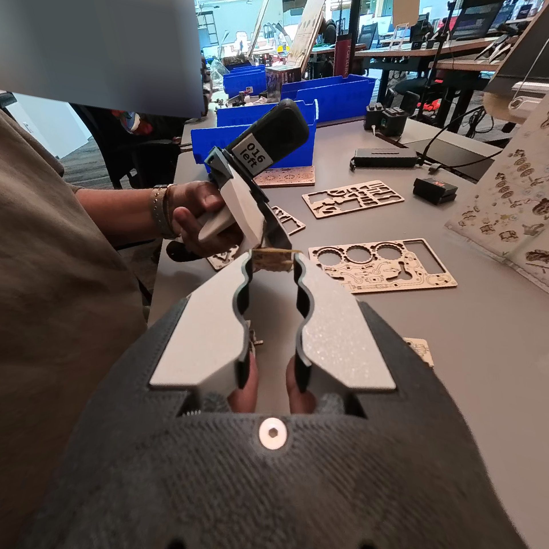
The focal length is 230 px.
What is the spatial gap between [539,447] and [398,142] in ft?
2.201

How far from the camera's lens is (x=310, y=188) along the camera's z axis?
48.1 centimetres

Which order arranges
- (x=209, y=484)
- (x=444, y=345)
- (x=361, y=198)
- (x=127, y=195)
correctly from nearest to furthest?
(x=209, y=484) < (x=444, y=345) < (x=127, y=195) < (x=361, y=198)

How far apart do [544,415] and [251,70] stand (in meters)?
1.950

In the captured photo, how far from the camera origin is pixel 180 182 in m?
0.569

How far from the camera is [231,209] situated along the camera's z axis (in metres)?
0.169

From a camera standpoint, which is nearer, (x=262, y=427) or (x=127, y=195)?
(x=262, y=427)

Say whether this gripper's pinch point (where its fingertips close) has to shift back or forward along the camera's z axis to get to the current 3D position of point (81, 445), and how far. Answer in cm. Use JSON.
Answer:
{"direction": "back", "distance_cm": 10.1}

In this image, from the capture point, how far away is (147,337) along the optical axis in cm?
7.7

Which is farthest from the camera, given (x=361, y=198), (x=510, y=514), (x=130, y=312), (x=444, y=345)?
(x=361, y=198)

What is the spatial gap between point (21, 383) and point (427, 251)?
42.1 centimetres

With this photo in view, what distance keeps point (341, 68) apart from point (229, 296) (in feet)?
4.042

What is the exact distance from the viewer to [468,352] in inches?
8.55

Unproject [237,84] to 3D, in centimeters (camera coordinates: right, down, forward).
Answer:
(-22.0, -112.8, 137.0)

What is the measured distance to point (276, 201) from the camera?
458 millimetres

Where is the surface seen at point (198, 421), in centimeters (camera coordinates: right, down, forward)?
(-1.7, 3.3, 5.2)

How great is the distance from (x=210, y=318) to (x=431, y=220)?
406 mm

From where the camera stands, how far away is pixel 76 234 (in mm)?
225

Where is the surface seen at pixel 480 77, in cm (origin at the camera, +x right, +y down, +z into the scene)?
(137.8, -131.7, 153.8)

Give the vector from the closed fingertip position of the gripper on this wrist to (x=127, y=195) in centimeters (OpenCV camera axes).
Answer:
(-19.5, -9.0, 15.3)

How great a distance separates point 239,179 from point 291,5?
642.3 cm

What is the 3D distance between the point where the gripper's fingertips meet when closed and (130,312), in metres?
0.208

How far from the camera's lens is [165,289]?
12.43 inches

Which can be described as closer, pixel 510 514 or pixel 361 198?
pixel 510 514

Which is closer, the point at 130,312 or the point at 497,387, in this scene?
the point at 497,387

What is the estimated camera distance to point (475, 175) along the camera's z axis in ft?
1.483

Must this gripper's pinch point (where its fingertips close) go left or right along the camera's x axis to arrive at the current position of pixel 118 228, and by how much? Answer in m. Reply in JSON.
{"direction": "left", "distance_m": 0.212}
